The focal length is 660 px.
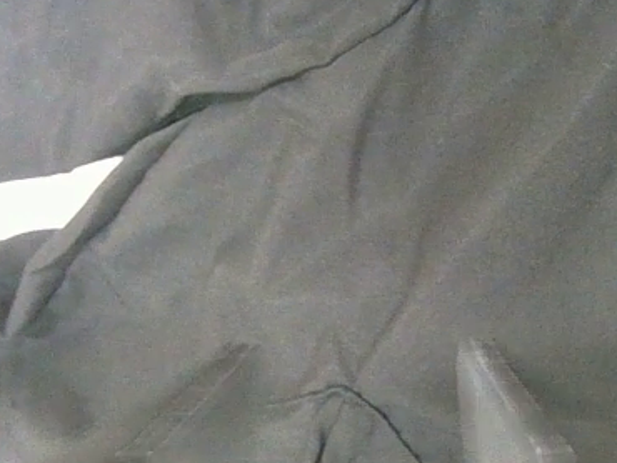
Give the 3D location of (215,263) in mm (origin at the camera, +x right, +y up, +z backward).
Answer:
(-41, -15, -307)

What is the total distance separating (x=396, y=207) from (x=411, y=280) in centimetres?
3.1

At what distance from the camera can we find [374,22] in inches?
10.39

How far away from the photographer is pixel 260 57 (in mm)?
293

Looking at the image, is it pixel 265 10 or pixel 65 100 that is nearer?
pixel 265 10

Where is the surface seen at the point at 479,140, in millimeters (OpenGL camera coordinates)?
(64, 34, -242)

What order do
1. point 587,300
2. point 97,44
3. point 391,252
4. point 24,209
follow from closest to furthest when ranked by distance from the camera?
point 587,300 → point 391,252 → point 97,44 → point 24,209

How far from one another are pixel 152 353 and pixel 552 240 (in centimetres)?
20.9

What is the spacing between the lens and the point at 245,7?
300 millimetres

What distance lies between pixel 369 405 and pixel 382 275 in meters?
0.053

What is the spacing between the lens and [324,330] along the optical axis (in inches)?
10.91

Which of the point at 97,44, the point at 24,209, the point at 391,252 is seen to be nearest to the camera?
the point at 391,252

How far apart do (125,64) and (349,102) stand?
5.25 inches

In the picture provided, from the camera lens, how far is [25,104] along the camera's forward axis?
0.424m

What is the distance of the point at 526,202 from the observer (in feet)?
0.765

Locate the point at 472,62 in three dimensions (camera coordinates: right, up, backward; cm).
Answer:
(6.1, 6.2, -24.1)

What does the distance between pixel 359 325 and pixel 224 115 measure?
11.3 centimetres

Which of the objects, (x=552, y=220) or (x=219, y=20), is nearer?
(x=552, y=220)

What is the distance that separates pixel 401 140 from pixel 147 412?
0.618ft

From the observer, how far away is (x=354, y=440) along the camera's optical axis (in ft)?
0.876

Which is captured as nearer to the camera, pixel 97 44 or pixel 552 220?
pixel 552 220

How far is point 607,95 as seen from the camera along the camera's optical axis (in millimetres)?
211

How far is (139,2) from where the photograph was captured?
0.334 meters
